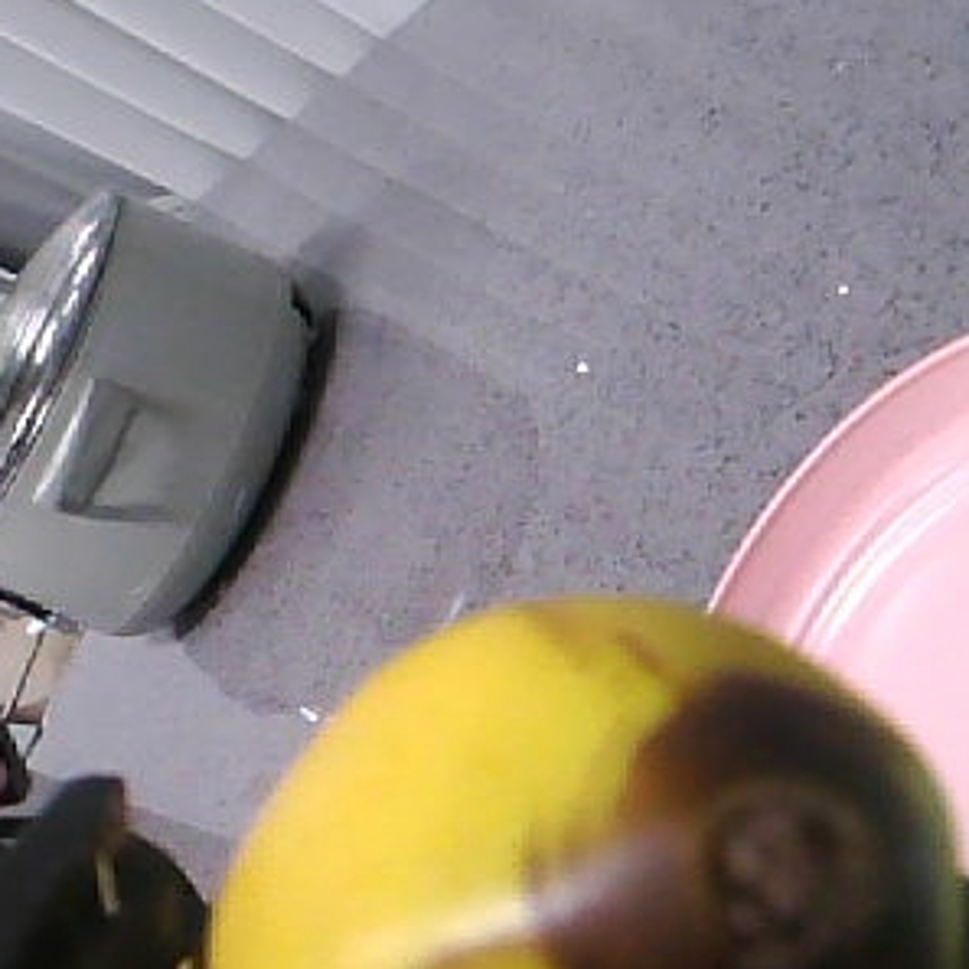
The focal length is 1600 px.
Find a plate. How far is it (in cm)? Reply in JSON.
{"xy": [895, 562], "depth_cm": 39.7}
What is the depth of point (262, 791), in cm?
71.8
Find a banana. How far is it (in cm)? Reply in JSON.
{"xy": [582, 964], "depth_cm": 7.3}
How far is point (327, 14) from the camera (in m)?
1.106
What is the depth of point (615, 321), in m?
0.610
